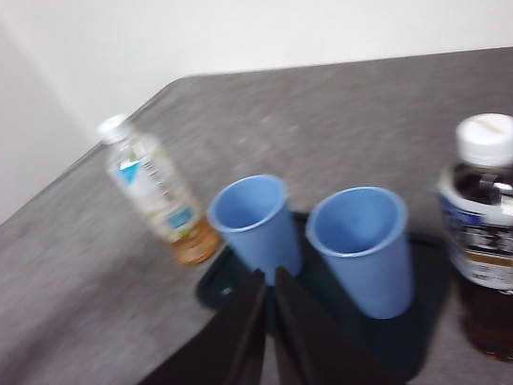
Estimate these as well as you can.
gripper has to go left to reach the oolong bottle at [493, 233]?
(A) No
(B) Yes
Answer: A
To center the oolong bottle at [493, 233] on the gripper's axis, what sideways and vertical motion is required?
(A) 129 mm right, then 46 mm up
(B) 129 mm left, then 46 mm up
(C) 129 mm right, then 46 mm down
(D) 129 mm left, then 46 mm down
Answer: C
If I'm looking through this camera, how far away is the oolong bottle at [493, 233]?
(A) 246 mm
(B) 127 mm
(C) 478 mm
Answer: A
